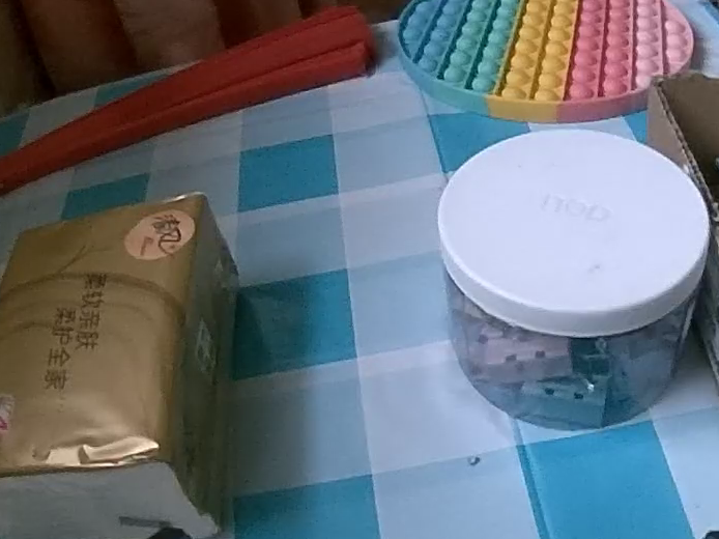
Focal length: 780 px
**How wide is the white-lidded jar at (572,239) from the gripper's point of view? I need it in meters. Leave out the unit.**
0.087

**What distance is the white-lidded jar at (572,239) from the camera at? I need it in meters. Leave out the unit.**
0.263

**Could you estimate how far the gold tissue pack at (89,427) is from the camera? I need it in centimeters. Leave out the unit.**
24.0

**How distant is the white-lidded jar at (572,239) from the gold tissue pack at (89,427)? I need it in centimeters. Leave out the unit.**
17.7

